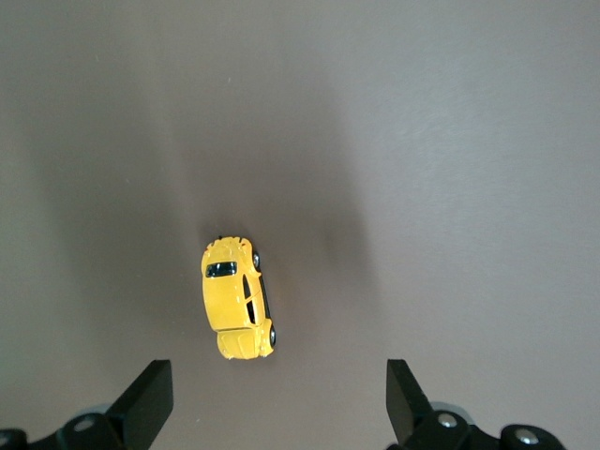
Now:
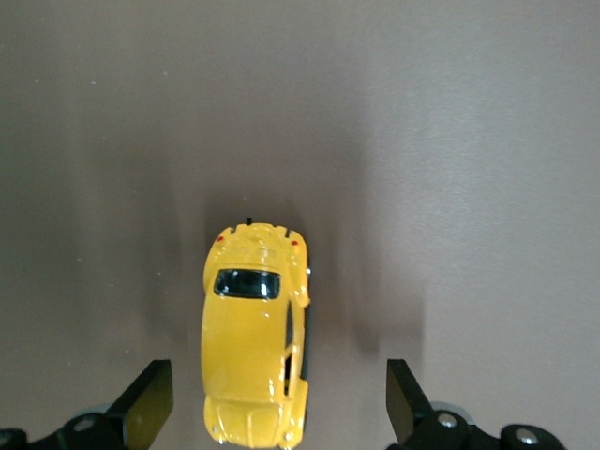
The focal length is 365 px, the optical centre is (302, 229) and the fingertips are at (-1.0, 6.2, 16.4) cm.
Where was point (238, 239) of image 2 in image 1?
[215, 247]
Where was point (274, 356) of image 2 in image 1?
[240, 302]
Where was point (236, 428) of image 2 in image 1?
[234, 349]
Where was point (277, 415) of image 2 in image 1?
[252, 336]
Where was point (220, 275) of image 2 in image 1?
[209, 267]
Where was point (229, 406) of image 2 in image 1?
[227, 335]
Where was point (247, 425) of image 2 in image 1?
[239, 345]
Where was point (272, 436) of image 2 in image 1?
[253, 349]
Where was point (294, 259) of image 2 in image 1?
[245, 253]
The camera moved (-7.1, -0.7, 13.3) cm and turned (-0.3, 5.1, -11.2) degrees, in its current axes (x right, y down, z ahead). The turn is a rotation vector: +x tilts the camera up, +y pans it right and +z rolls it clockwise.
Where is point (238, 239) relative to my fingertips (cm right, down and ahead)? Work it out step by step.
In image 1: (215, 247)
Lens distortion: small
With the camera's turn undone = (215, 247) rotated by (0.3, -5.1, 11.2) degrees = (178, 225)
Disparity in x = 178 - 238 = -60 px
Pixels from centre = 178 - 302 = -124 px
Depth = (focal length × move right - pixels from centre × move ahead) / disparity = (365 × (-7.1) - (-124) × 13.3) / (-60) = (-2591.5 - (-1649.2)) / (-60) = -942.3 / (-60) = 15.7 cm
Right of the camera = (x - centre x) × depth / focal length = (238 - 302) × 15.7 / 365 = -2.8 cm
Down from the camera = (y - centre y) × depth / focal length = (239 - 229) × 15.7 / 365 = 0.4 cm
Offset = (right, down, depth) - fingertips = (-2.8, 0.4, 15.7) - (-1.0, 6.2, 16.4) = (-1.8, -5.8, -0.7) cm
Between the fingers? no
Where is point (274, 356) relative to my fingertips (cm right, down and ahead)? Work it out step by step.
In image 1: (240, 302)
Lens distortion: small
With the camera's turn undone = (240, 302) rotated by (0.3, -5.1, 11.2) degrees = (193, 285)
Disparity in x = 193 - 274 = -81 px
Pixels from centre = 193 - 302 = -109 px
Depth = (focal length × move right - pixels from centre × move ahead) / disparity = (365 × (-7.1) - (-109) × 13.3) / (-81) = (-2591.5 - (-1449.7)) / (-81) = -1141.8 / (-81) = 14.1 cm
Right of the camera = (x - centre x) × depth / focal length = (274 - 302) × 14.1 / 365 = -1.1 cm
Down from the camera = (y - centre y) × depth / focal length = (356 - 229) × 14.1 / 365 = 4.9 cm
Offset = (right, down, depth) - fingertips = (-1.1, 4.9, 14.1) - (-1.0, 6.2, 16.4) = (-0.1, -1.3, -2.3) cm
Between the fingers? maybe
